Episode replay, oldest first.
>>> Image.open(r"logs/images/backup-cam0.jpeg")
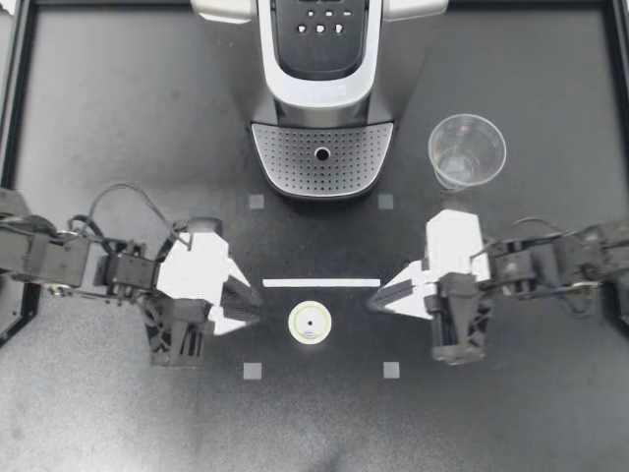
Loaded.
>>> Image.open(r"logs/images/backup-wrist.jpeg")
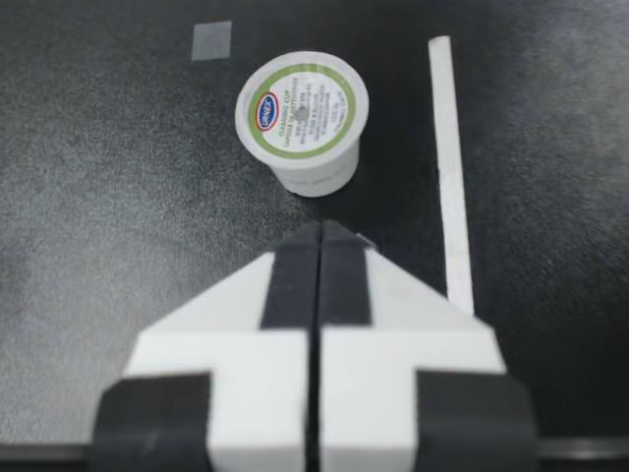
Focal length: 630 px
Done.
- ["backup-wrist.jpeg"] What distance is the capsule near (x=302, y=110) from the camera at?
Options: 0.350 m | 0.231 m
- 0.231 m
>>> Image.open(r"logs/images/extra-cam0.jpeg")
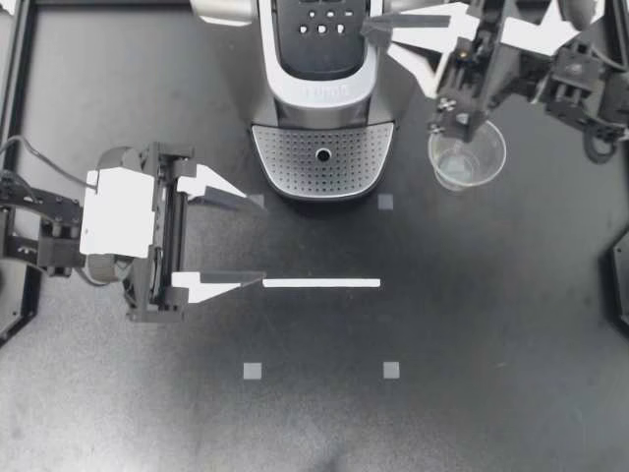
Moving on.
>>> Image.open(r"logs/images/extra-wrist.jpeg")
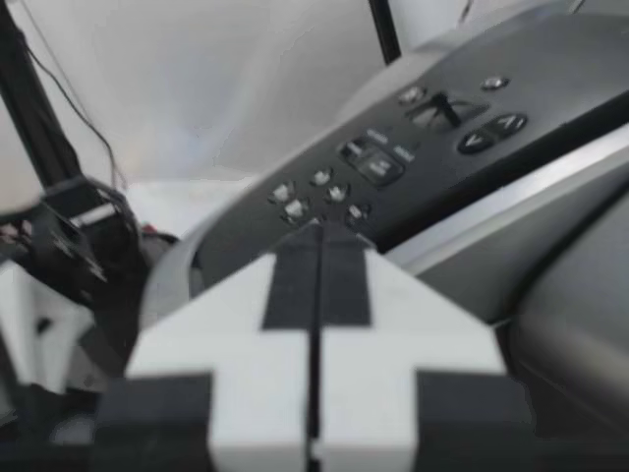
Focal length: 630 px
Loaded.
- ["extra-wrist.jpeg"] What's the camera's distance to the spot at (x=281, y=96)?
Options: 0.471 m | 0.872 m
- 0.872 m
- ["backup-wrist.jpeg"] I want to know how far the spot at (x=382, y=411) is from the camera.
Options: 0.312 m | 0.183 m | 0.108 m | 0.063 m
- 0.063 m
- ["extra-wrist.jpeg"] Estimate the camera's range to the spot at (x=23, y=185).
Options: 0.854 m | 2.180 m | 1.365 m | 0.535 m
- 0.854 m
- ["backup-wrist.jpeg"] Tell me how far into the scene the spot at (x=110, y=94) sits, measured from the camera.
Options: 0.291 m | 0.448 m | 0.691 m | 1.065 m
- 0.291 m
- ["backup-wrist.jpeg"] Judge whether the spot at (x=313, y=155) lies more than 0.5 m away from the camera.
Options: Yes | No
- No
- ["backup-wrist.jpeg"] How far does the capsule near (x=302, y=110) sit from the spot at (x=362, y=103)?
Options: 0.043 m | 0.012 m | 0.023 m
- 0.023 m
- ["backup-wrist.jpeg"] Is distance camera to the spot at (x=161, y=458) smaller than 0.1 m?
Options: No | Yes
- Yes
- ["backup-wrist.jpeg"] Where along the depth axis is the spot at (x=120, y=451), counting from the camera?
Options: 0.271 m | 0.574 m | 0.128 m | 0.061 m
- 0.061 m
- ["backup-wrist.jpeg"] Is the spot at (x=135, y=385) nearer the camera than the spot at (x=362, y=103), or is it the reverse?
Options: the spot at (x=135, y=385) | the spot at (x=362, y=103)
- the spot at (x=135, y=385)
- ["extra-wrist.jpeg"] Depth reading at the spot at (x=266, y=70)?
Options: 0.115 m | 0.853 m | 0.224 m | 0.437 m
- 0.853 m
